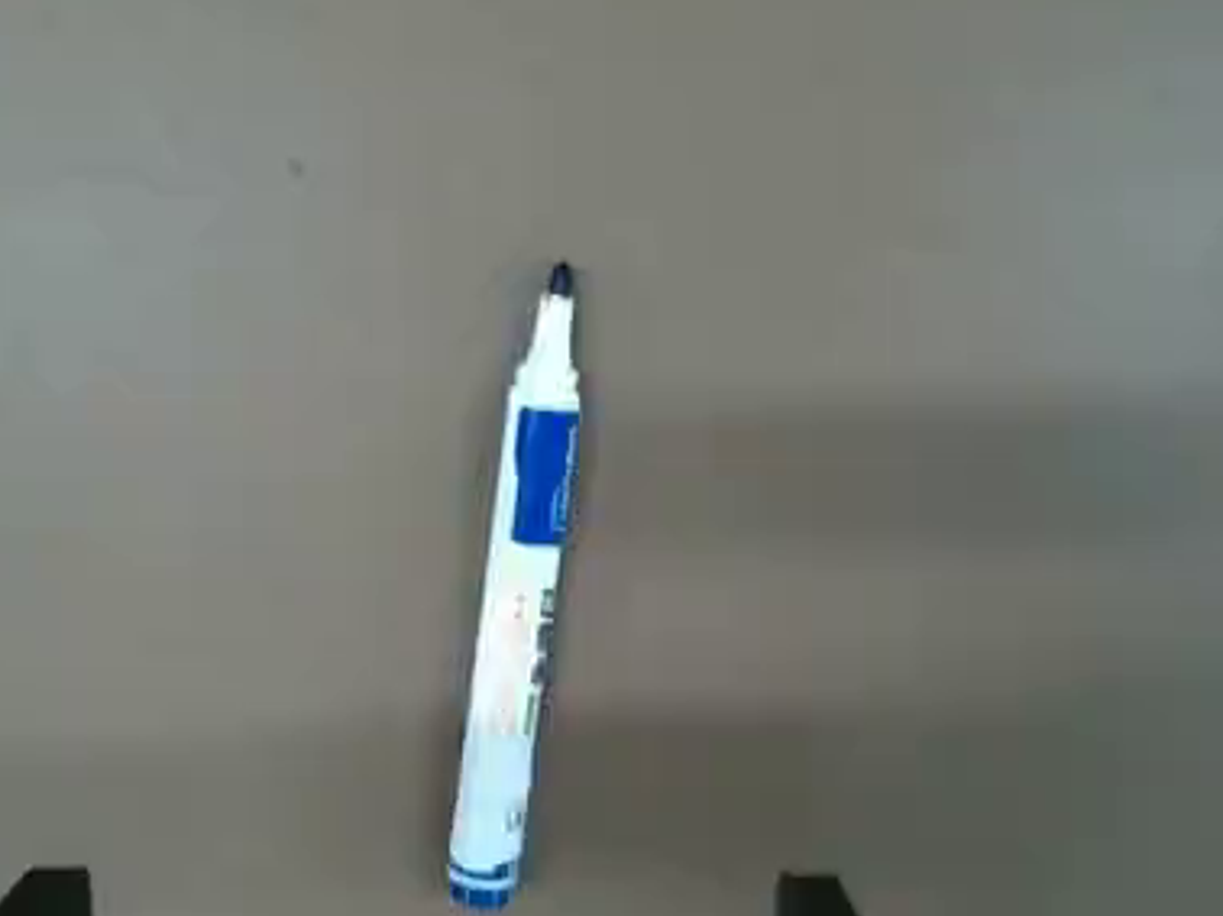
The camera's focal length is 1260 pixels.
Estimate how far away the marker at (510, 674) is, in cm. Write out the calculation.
Actual size ≈ 13.7 cm
Opposite edges: (480, 909), (563, 267)
Size in pixels = √((563 - 480)² + (909 - 267)²) = 647 px
Depth = focal length × actual size / size in pixels = 1260 × 13.7 / 647 = 26.7 cm
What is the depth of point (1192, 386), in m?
0.266
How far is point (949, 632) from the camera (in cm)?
27.1
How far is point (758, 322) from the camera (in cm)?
26.5
